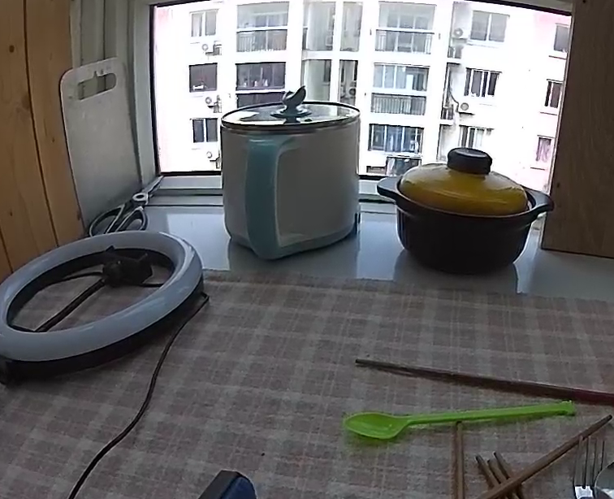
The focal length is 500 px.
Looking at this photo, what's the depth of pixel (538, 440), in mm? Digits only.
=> 304
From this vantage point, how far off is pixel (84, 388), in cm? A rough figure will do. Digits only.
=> 39
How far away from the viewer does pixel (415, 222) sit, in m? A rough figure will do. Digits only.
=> 0.52
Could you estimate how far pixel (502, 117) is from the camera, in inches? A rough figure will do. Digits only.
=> 27
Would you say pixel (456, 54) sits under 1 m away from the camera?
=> yes
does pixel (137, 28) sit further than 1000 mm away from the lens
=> no
